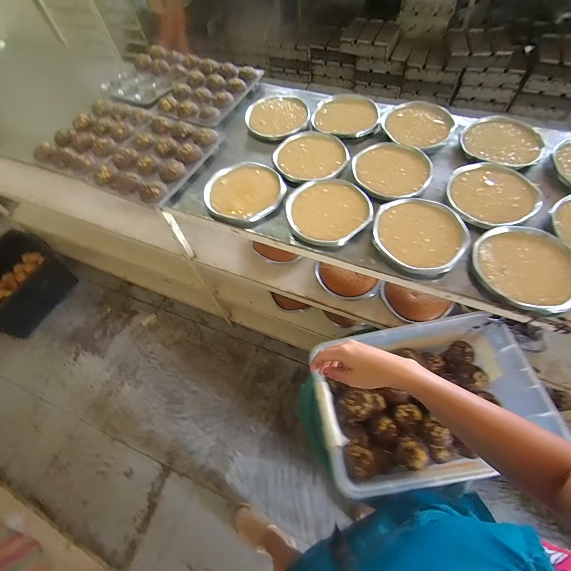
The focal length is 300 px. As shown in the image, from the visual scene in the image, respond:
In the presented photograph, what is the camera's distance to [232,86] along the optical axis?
1.031m

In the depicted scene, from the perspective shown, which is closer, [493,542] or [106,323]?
[493,542]

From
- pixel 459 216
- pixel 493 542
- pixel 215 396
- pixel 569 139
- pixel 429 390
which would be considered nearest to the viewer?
pixel 493 542

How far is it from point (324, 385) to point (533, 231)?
1.809 feet

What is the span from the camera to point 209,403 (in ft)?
4.513

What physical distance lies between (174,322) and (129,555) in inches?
36.47

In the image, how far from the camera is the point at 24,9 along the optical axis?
1.816m

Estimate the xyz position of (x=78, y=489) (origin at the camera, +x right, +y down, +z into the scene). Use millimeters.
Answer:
(-845, 834, 1241)

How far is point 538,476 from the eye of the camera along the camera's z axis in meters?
0.352

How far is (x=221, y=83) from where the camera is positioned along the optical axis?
103.4 cm

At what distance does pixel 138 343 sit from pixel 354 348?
1.407 meters

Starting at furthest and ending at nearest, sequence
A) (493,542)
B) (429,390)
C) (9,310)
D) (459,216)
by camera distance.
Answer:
1. (9,310)
2. (459,216)
3. (429,390)
4. (493,542)

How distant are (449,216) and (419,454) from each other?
52.5cm

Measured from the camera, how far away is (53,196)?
120.5cm

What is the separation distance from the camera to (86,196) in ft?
3.828

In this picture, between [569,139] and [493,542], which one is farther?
[569,139]

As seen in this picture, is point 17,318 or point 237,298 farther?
point 17,318

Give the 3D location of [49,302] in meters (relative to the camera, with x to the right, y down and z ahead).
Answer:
(-1.286, 0.093, 1.656)

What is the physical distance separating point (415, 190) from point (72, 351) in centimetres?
170.8

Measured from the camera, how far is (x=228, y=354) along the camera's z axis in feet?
4.831

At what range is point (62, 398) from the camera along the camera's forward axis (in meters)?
1.433

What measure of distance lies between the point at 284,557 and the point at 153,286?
1.315 m

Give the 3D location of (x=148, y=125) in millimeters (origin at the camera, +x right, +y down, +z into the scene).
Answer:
(-426, -497, 944)
